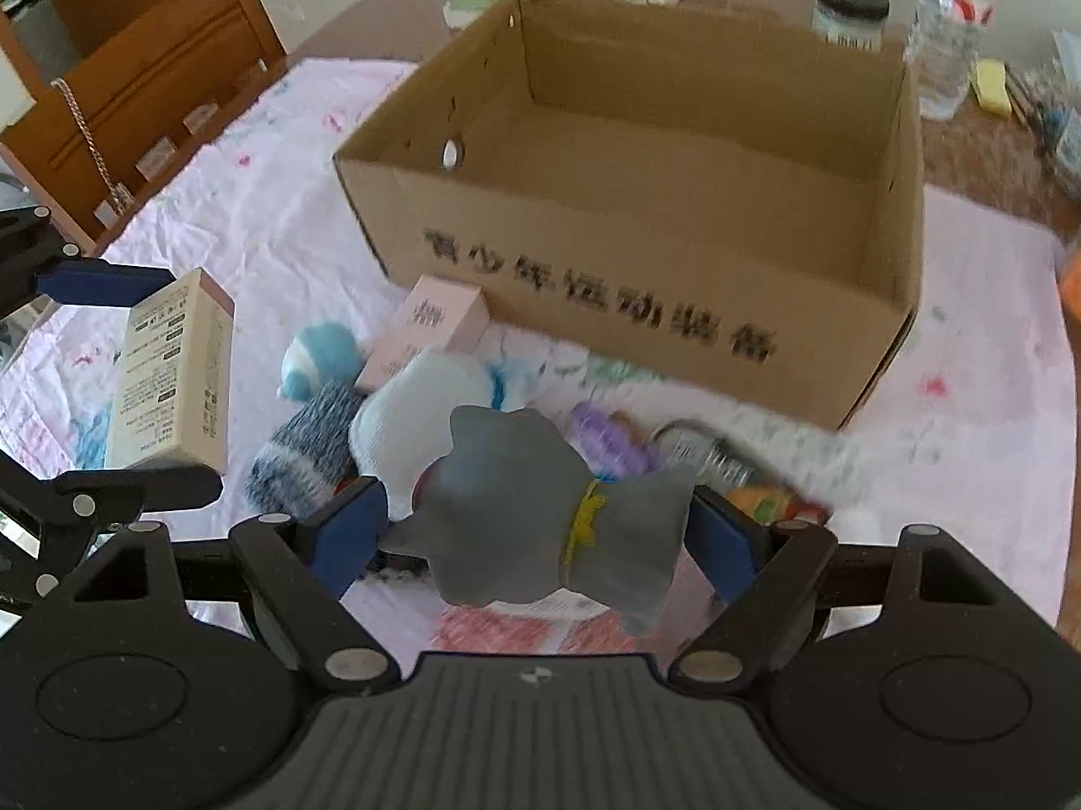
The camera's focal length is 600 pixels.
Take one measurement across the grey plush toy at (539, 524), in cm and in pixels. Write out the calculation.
Real span: about 4.0 cm
Edges: (510, 604), (569, 445)
Span in pixels = sqrt((569 - 510)^2 + (604 - 445)^2) = 170 px
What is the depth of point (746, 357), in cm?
27.0
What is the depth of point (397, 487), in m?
0.247
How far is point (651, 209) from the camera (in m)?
0.387
